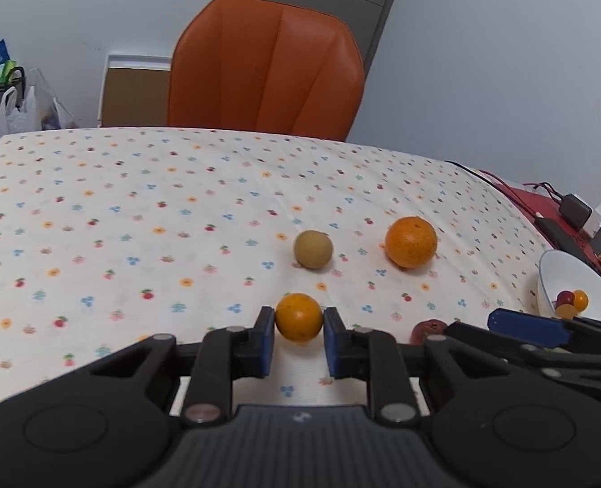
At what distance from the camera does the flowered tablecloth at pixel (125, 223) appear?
22.1 cm
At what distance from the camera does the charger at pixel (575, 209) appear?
49.2 cm
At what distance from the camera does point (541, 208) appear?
51.6 cm
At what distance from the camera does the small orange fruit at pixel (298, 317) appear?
15.1 cm
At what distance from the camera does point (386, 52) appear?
155.8 cm
